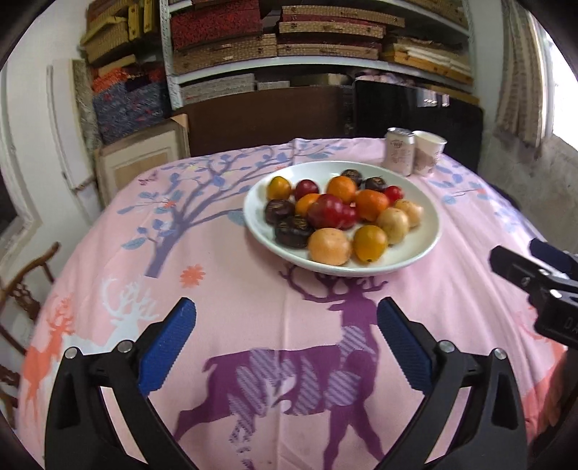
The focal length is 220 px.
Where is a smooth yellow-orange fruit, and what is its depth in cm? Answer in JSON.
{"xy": [370, 240], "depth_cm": 20.5}
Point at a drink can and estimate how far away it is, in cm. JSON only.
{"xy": [400, 141], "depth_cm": 35.3}
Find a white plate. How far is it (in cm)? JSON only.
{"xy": [422, 239], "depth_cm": 22.9}
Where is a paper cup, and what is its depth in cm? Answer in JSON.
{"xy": [430, 144], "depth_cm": 33.9}
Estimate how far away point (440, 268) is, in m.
0.213
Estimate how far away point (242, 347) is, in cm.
17.0
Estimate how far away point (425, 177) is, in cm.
38.8
